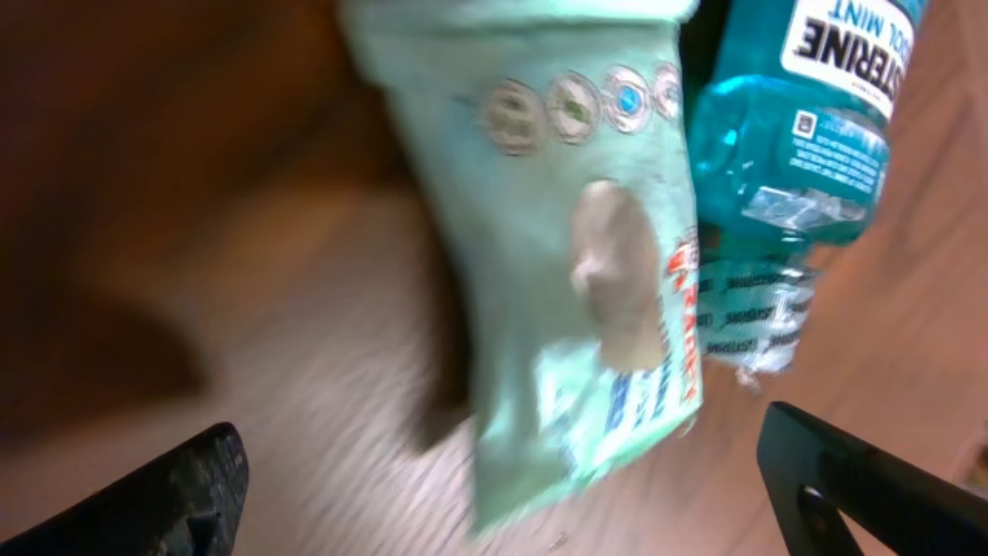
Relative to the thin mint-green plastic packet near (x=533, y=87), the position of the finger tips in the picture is lower.
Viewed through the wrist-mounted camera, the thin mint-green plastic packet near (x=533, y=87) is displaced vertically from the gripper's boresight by 6.3 cm up.
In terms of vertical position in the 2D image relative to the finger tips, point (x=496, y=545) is further down.
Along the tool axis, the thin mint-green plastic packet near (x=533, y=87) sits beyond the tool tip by 4.1 cm.
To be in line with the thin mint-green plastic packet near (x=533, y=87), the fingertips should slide 0.9 cm to the right.
